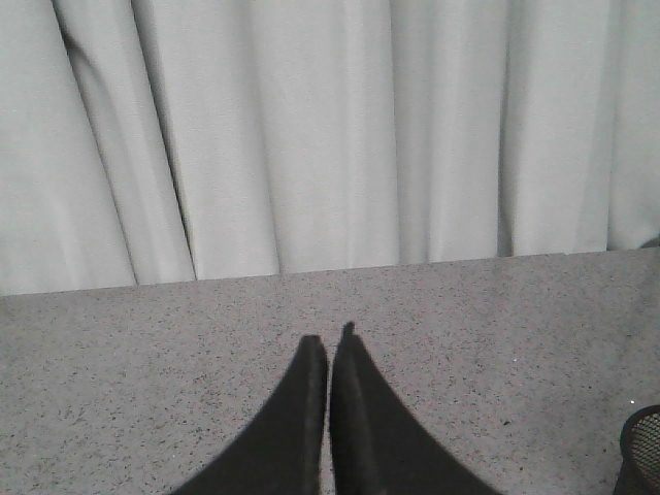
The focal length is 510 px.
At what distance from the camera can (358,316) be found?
0.563 m

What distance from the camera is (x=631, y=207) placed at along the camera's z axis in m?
0.695

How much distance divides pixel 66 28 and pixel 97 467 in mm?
423

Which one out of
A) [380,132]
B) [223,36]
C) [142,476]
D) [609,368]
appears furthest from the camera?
[380,132]

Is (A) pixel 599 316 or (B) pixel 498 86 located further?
(B) pixel 498 86

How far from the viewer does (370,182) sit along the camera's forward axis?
602mm

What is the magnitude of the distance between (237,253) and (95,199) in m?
0.172

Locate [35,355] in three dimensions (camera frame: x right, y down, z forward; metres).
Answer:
(-0.298, 0.129, 0.519)

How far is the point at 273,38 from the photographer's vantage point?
22.35 inches

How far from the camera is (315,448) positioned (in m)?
0.071

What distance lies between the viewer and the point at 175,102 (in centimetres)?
54.4

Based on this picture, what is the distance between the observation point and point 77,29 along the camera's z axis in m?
0.524

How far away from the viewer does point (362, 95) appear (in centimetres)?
55.6

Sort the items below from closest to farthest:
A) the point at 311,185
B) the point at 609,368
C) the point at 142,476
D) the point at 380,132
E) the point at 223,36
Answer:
the point at 142,476 < the point at 609,368 < the point at 223,36 < the point at 380,132 < the point at 311,185

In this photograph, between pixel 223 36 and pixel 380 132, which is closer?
pixel 223 36

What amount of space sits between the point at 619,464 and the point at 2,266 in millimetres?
667

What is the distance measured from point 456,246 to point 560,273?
0.128 metres

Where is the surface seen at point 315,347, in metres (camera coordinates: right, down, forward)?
(-0.003, 0.024, 0.104)

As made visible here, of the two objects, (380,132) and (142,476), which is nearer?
(142,476)

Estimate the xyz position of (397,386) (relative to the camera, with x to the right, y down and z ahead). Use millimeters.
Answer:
(61, 145, 466)

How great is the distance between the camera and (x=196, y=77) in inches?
21.13

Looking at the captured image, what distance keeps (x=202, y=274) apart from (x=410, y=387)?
0.300 metres

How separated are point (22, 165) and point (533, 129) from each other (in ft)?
1.940
